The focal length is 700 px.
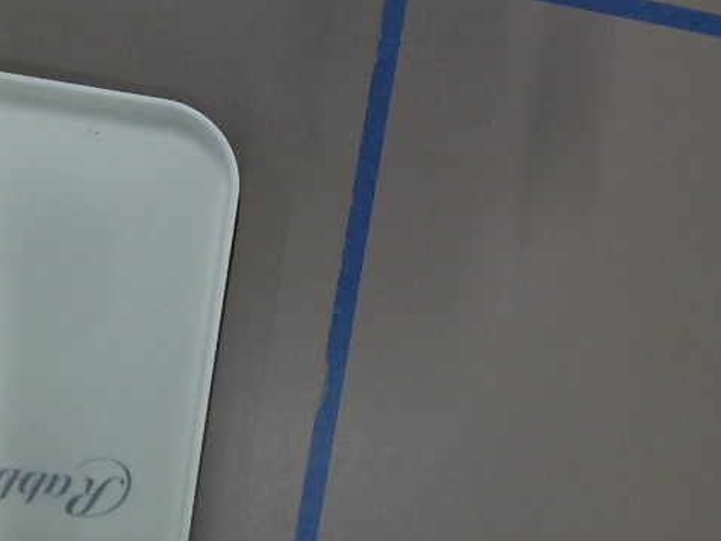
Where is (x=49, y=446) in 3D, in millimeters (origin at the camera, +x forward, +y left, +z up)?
(315, 136, -77)

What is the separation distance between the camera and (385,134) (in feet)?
1.02

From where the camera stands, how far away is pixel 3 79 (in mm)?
294

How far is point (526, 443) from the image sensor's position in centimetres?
32.9

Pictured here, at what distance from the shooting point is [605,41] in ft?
1.02

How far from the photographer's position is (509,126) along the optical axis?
312mm

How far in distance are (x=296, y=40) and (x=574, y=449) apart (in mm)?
228

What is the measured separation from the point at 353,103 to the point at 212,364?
131 mm

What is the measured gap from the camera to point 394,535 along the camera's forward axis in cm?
33.0

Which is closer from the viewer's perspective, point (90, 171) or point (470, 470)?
point (90, 171)

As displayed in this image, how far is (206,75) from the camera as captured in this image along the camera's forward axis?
0.30 m

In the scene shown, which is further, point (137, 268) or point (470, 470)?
point (470, 470)

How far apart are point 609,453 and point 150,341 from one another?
21.8 cm

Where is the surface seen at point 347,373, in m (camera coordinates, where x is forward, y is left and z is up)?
(0.321, 0.006, -0.047)

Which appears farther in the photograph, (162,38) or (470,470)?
(470,470)

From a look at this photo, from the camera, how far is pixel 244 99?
30.5 centimetres

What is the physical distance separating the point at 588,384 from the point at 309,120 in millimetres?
177

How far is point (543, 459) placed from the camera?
0.33 metres

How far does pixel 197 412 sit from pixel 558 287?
0.17 meters

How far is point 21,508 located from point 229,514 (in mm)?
90

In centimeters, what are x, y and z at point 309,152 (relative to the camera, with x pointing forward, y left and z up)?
(30.9, 2.2, 5.3)
